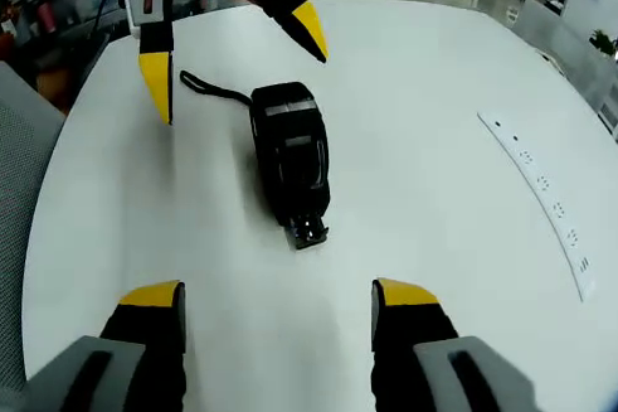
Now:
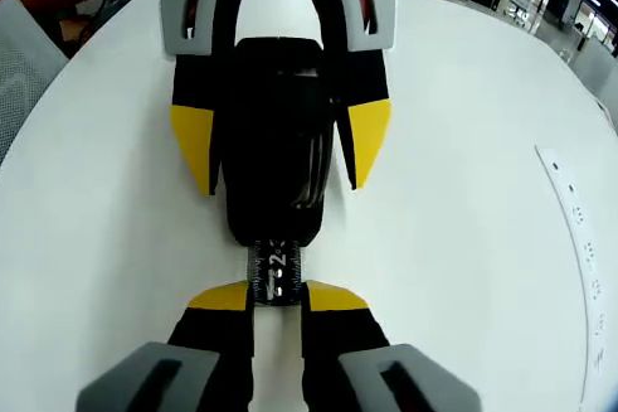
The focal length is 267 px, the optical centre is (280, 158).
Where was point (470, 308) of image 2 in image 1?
[440, 234]
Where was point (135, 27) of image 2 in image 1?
[120, 75]
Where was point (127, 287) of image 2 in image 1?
[197, 277]
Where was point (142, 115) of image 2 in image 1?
[163, 150]
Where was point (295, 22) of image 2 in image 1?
[260, 51]
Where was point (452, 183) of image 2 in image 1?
[406, 153]
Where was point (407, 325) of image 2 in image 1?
[397, 252]
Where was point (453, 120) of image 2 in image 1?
[400, 107]
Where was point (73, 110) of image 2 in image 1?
[93, 157]
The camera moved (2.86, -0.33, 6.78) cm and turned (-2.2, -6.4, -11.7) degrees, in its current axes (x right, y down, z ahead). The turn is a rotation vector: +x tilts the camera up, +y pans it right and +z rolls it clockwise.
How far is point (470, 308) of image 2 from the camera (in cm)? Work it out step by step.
Match in image 1: (440, 234)
Lens distortion: too large to triangulate
Depth ≈ 11.0 cm
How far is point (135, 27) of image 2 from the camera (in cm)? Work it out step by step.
Match in image 1: (120, 75)
Lens distortion: too large to triangulate
Depth ≈ 31.9 cm
